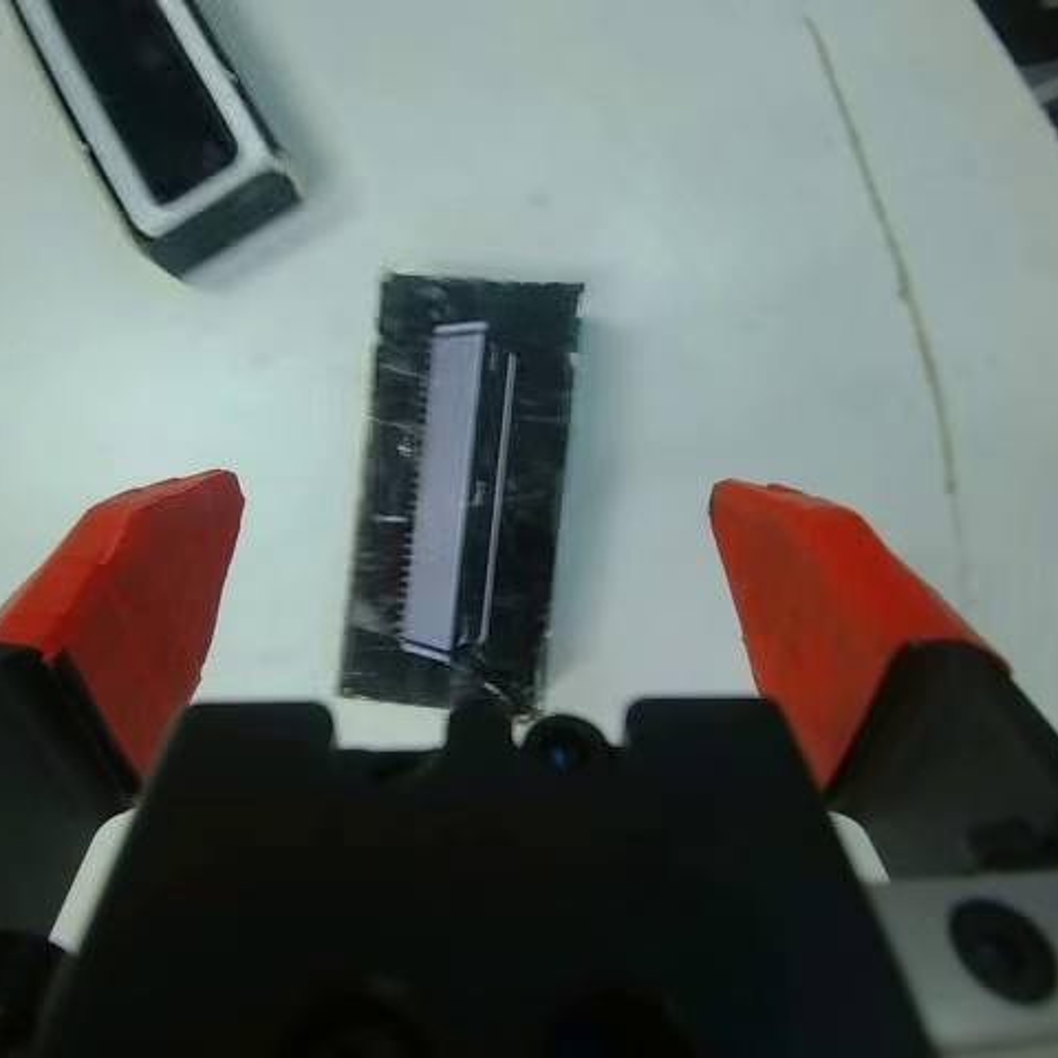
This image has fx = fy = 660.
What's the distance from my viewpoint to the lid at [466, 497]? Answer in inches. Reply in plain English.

Looking through the camera, the lid at [466, 497] is about 6.9 in away.

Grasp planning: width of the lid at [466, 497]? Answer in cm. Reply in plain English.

The lid at [466, 497] is roughly 5.5 cm across.

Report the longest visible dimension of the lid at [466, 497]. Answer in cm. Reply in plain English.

The actual length of the lid at [466, 497] is close to 11.4 cm.

